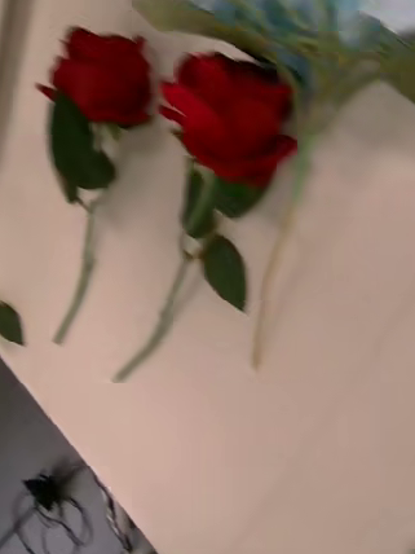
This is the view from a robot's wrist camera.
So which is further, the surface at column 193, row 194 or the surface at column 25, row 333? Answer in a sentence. I'd go with the surface at column 25, row 333.
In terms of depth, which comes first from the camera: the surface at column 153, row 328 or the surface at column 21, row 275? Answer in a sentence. The surface at column 153, row 328 is closest.
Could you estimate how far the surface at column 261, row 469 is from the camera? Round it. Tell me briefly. Around 0.38 metres.
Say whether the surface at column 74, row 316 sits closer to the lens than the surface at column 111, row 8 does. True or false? false
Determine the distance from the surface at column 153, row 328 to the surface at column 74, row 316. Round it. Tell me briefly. About 0.11 metres.
